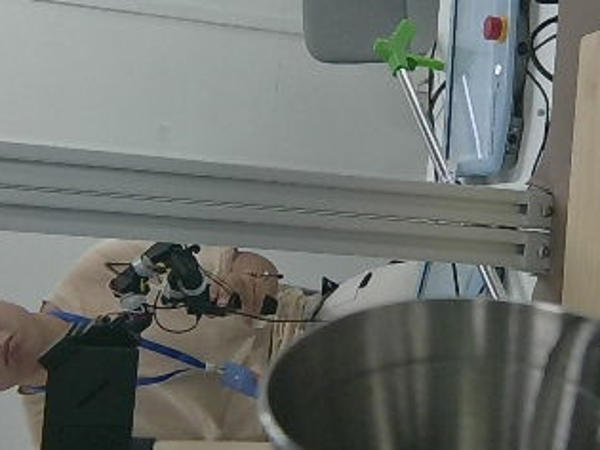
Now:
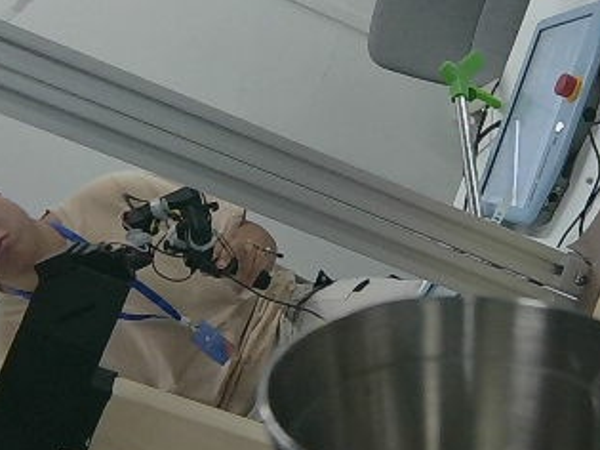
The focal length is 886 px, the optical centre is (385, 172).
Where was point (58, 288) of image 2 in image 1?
[67, 375]
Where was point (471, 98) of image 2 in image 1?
[412, 67]
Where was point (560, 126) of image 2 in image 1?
[499, 69]
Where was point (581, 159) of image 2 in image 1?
[528, 93]
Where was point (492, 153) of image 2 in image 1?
[447, 114]
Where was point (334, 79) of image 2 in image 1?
[286, 88]
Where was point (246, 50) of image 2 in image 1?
[193, 86]
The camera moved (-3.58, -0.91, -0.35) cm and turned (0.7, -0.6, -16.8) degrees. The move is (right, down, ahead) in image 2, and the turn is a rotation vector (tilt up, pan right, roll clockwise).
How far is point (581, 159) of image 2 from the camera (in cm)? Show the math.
Match in image 1: (528, 93)
Lens distortion: small
Corrected for the turn = (528, 93) rotated by (-0.7, 0.6, 16.8) degrees = (552, 150)
Shift in x = 552 - 581 = -29 px
Pixels from centre = 552 - 385 = 167 px
Depth = (focal length * move right - pixels from centre * move ahead) / shift = (886 * (-3.58) - 167 * (-0.35)) / (-29) = (-3171.88 - (-58.45)) / (-29) = -3113.43 / (-29) = 107.4 cm
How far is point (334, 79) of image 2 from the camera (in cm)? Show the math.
Match in image 1: (286, 88)
Lens distortion: small
Corrected for the turn = (286, 88) rotated by (-0.7, 0.6, 16.8) degrees = (322, 75)
Shift in x = 322 - 334 = -12 px
Pixels from centre = 322 - 385 = -63 px
Depth = (focal length * move right - pixels from centre * move ahead) / shift = (886 * (-3.58) - (-63) * (-0.35)) / (-12) = (-3171.88 - 22.05) / (-12) = -3193.93 / (-12) = 266.2 cm
